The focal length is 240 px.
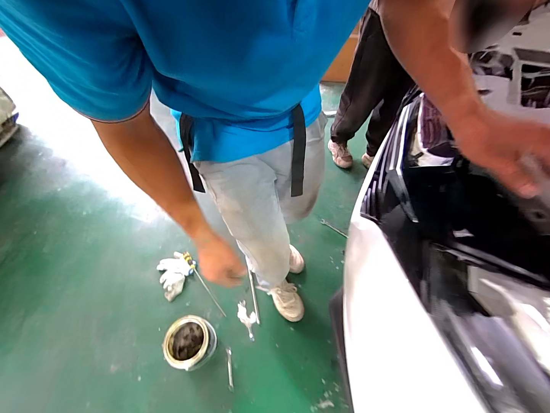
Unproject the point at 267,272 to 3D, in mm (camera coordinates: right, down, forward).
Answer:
(-20, 187, 671)

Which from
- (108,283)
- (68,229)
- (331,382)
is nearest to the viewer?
(331,382)

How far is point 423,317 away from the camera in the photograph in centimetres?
37.6

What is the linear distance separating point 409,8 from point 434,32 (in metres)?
0.05

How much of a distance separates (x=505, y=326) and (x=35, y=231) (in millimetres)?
1967

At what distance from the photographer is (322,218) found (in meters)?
1.30

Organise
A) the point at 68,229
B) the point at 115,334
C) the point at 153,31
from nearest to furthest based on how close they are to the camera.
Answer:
the point at 153,31 → the point at 115,334 → the point at 68,229

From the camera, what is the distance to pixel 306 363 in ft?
3.03

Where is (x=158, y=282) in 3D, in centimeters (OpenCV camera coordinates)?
(-56.1, 36.6, 114.0)

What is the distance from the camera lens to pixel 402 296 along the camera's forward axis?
16.54 inches

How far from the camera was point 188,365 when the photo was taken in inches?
31.69

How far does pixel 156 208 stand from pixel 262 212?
1092mm

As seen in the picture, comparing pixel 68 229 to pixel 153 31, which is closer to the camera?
pixel 153 31

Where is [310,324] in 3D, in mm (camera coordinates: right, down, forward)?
(151, 506, 1011)

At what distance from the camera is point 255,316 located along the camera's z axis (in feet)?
3.36

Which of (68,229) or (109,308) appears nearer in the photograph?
(109,308)

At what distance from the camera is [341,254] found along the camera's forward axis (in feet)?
3.80

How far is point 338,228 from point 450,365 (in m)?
0.95

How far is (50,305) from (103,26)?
1425 millimetres

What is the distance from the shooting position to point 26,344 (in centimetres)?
99.6

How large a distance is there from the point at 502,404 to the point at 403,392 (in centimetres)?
19.5

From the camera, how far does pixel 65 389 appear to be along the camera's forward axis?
3.025 ft
